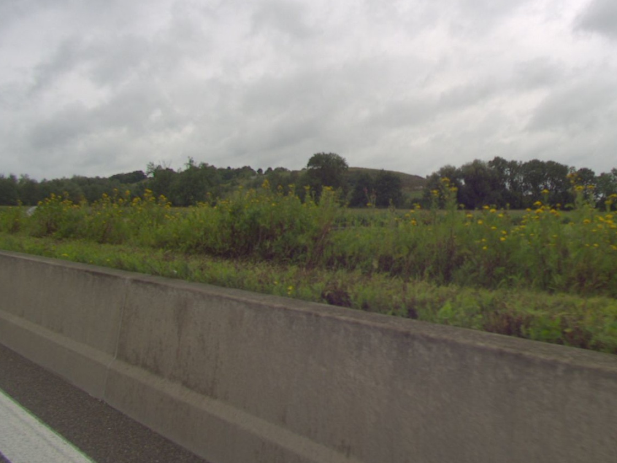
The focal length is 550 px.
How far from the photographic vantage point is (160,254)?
24.0 ft

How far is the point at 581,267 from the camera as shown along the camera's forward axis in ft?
11.6

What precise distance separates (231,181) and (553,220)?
4317 millimetres

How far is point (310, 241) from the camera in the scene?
568 centimetres

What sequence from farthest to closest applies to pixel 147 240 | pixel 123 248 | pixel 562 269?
pixel 147 240 > pixel 123 248 > pixel 562 269

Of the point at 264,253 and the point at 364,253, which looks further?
the point at 264,253

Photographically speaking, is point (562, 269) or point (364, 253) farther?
point (364, 253)

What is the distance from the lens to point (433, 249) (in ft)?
14.8

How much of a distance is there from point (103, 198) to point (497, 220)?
900 cm

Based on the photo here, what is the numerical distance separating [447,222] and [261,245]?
98.9 inches

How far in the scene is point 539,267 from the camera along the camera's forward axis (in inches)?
164

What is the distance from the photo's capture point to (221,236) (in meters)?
7.12

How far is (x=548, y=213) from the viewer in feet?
14.5

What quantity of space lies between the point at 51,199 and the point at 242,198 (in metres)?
5.62

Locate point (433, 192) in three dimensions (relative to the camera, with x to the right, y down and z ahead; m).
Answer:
(1.06, -0.32, 4.53)

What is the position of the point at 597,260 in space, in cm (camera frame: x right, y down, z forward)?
(188, 20, 337)

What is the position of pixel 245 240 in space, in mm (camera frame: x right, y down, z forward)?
(-732, 94, 6793)

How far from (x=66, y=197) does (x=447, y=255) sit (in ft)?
34.2

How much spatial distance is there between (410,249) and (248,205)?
2589mm

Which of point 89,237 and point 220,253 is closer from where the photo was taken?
point 220,253

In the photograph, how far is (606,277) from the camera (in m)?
3.37

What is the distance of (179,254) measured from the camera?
7.22 m

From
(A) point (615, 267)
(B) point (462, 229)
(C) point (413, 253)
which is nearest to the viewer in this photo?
(A) point (615, 267)
